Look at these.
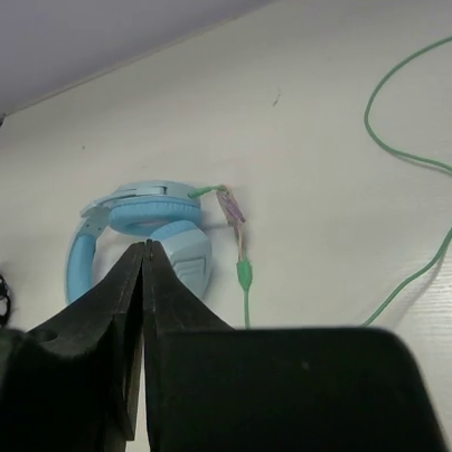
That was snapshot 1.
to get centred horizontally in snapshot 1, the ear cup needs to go right.
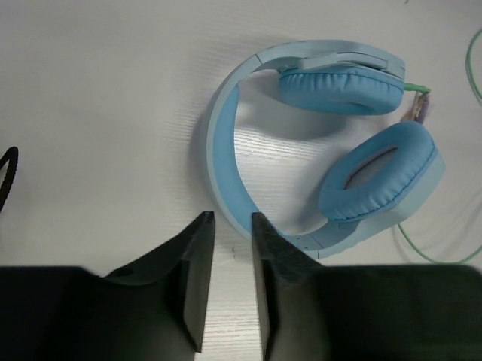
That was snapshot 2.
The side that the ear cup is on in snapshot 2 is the right.
